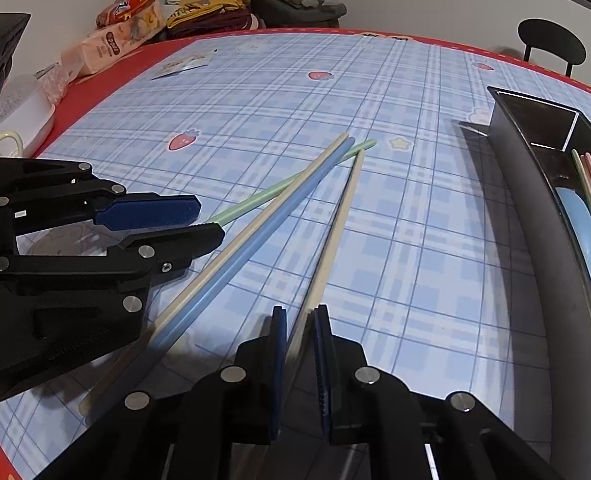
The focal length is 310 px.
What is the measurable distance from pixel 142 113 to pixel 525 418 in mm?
398

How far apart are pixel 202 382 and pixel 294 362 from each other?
57 millimetres

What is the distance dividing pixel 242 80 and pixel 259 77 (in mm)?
20

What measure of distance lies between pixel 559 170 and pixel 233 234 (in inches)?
9.64

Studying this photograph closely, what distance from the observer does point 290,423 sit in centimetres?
10.6

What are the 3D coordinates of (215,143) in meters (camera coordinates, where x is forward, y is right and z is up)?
(0.231, -0.062, 0.075)

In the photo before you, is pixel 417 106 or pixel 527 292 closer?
pixel 527 292

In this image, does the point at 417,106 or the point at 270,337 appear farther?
the point at 417,106

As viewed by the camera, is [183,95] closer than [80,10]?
Yes

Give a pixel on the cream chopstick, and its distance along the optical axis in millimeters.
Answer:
(340, 223), 166 millimeters

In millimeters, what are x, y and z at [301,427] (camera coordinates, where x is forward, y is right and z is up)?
(105, 2, -72)

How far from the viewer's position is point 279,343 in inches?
3.75

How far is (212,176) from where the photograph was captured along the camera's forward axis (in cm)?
20.6

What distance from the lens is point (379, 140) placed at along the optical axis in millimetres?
212

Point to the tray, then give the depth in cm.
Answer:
[534, 181], 12.8 cm

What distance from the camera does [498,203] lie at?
0.163m

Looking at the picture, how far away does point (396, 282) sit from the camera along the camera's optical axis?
0.460 feet

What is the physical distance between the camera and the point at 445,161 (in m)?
0.191

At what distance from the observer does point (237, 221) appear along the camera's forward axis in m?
0.176
